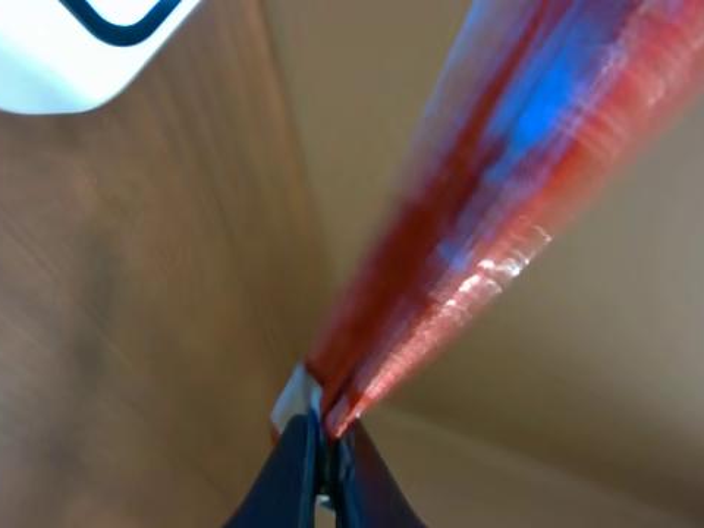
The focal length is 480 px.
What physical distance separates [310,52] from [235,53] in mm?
54

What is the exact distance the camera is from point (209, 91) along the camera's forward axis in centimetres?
29.1

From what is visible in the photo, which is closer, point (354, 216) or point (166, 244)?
point (166, 244)

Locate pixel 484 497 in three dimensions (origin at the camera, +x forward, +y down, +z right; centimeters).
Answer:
(66.0, 32.1, 18.1)

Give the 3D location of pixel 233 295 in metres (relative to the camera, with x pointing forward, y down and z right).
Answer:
(0.375, 0.025, -0.094)

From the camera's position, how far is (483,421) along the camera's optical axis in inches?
26.35

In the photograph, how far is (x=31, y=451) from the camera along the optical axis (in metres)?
0.230

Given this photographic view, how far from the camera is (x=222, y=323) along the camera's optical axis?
1.209 feet

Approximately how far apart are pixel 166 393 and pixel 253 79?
22.8 cm

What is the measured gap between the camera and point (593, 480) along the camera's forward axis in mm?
668

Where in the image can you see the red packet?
[478,220]

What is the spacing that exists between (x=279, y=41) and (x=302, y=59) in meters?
0.020

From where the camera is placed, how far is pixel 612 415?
0.535 m

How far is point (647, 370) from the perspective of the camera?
454mm

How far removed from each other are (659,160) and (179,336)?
0.324 m

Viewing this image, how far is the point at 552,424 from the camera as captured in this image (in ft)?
1.972

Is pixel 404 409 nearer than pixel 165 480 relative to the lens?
No

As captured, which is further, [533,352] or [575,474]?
[575,474]
